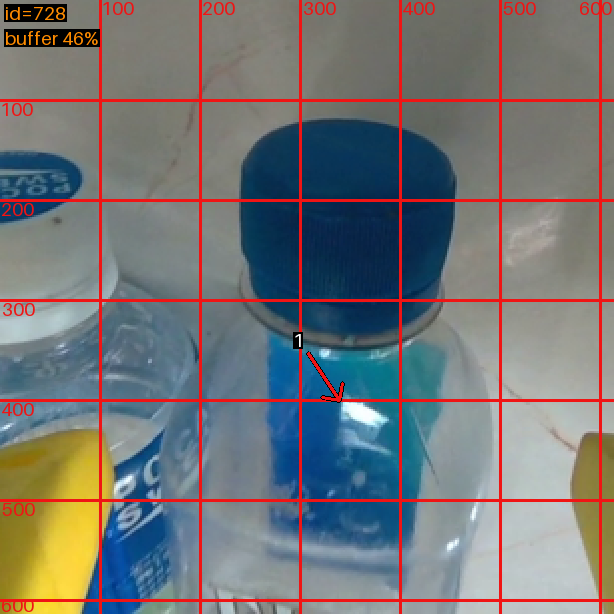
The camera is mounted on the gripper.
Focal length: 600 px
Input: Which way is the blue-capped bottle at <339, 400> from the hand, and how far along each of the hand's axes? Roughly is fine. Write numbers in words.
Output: zero centimetres left; one centimetre up; zero centimetres forward
